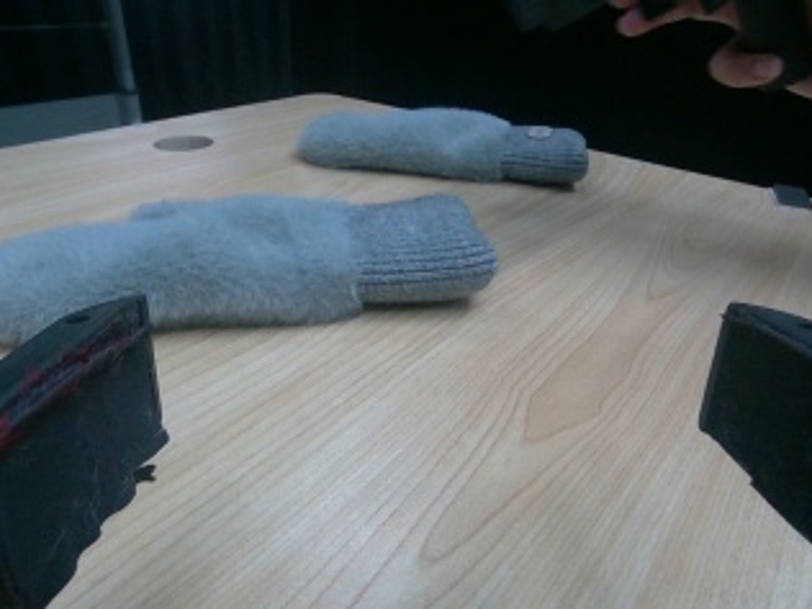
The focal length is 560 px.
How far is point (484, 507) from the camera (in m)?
0.163
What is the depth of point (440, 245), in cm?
24.1
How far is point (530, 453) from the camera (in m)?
0.182
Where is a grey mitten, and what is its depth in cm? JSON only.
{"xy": [448, 142], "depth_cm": 40.9}
